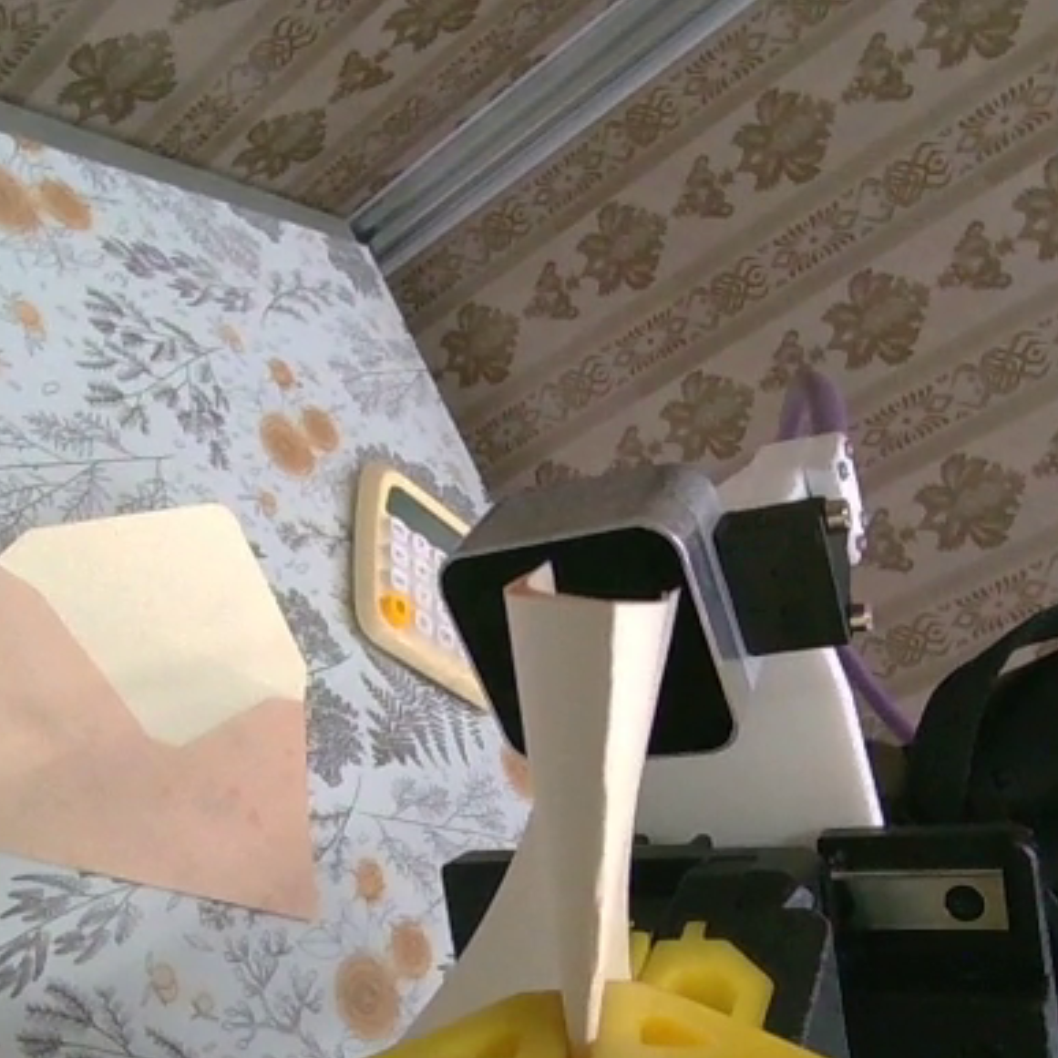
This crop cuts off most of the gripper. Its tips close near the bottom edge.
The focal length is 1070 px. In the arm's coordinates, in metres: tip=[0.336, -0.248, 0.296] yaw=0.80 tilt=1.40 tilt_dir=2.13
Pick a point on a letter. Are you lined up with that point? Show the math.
Letter: at (591, 766)
Where the gripper would land if it went straight down: left of the image
Offset right in the image ~ -0.019 m (measured parallel to the ground, though from here the point appears right of the landing spot)
Offset up in the image ~ 0.009 m
Image right, in the arm's axes = (cos(yaw), sin(yaw)) = (cos(0.80), sin(0.80)) = (0.697, 0.717)
Image up, in the arm's axes = (-sin(yaw), cos(yaw)) = (-0.717, 0.697)
Move = offset right * image right + offset up * image up = -0.019 * (0.697, 0.717) + 0.009 * (-0.717, 0.697) = (-0.020, -0.007) m
New position = tip + move = (0.336, -0.248) + (-0.020, -0.007) = (0.316, -0.255) m
Distance to move = sqrt((-0.020)**2 + (-0.007)**2) = 0.021 m
Lined up (within 0.02 m)? 0.021 >= 0.02, so no
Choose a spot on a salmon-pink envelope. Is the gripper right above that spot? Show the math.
Salmon-pink envelope: at (121, 742)
Where the gripper would land if it went straight down: left of the image
Offset right in the image ~ 0.071 m
Offset up in the image ~ 0.237 m
Image right, in the arm's axes = (cos(yaw), sin(yaw)) = (cos(0.80), sin(0.80)) = (0.697, 0.717)
Image up, in the arm's axes = (-sin(yaw), cos(yaw)) = (-0.717, 0.697)
Move = offset right * image right + offset up * image up = 0.071 * (0.697, 0.717) + 0.237 * (-0.717, 0.697) = (-0.120, 0.216) m
New position = tip + move = (0.336, -0.248) + (-0.120, 0.216) = (0.216, -0.032) m
Distance to move = sqrt((-0.120)**2 + 0.216**2) = 0.247 m
Lined up (within 0.02 m)? 0.247 >= 0.02, so no
